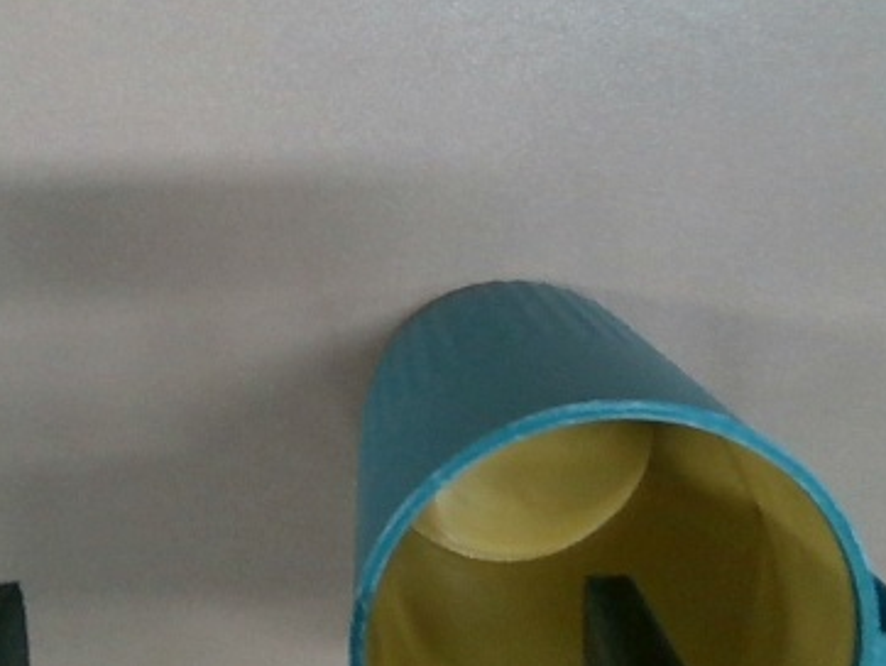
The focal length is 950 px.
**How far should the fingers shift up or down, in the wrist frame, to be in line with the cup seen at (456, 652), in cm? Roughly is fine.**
Down 3 centimetres.

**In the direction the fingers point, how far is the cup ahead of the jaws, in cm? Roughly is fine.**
3 centimetres.

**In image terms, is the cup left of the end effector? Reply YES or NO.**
NO.

